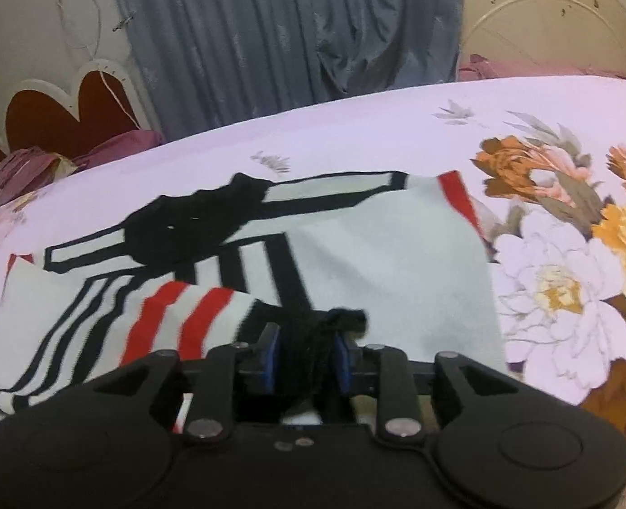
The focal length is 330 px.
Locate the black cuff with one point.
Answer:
[330, 329]

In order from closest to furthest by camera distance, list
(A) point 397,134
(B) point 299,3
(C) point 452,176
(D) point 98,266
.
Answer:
(C) point 452,176 → (D) point 98,266 → (A) point 397,134 → (B) point 299,3

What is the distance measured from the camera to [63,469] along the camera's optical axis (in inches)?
1.40

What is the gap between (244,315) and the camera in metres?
0.196

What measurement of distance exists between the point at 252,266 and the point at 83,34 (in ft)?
5.488

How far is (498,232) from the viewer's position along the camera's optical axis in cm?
21.2

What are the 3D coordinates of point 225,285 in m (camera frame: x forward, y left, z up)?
(0.219, 0.058, -0.021)

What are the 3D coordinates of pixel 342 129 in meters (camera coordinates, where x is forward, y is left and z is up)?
(0.361, -0.034, 0.141)

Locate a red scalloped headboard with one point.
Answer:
(64, 117)

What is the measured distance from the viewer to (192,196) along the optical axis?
309 millimetres

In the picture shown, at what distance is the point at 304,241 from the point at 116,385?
17.4cm

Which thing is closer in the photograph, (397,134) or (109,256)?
(109,256)

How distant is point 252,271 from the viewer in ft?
0.734

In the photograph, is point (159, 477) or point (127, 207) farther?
point (127, 207)

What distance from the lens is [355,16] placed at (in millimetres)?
1042

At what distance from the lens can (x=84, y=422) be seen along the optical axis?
0.161 ft

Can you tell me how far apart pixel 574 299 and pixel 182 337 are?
24.4 cm

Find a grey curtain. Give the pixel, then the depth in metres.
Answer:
[285,27], 1.105 metres

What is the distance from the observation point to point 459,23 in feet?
3.088

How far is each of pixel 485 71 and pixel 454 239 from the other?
135.4 centimetres
